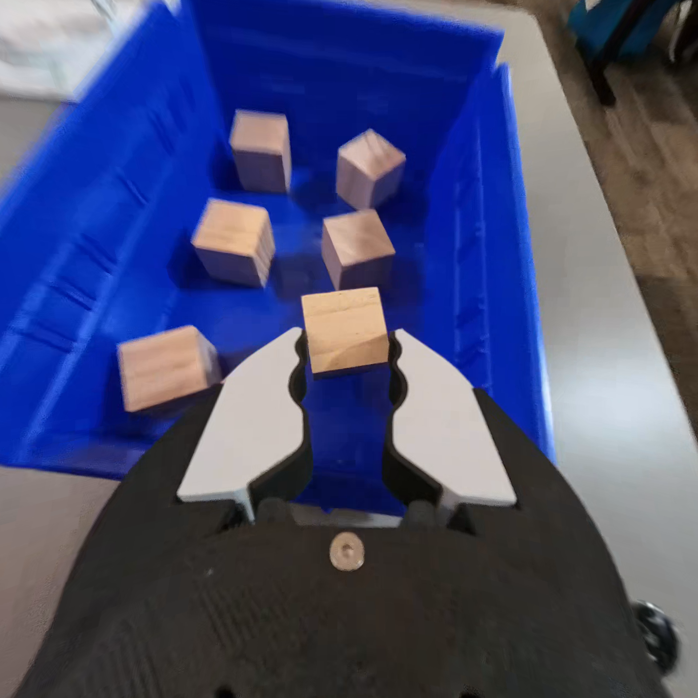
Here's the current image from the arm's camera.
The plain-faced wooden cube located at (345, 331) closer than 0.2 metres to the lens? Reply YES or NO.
YES

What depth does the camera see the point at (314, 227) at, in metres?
About 0.25 metres

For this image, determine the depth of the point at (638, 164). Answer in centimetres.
About 142 centimetres

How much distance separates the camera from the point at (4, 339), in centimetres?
About 12 centimetres

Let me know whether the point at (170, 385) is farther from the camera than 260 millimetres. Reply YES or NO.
NO

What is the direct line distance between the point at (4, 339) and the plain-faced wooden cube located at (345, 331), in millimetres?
About 137 millimetres

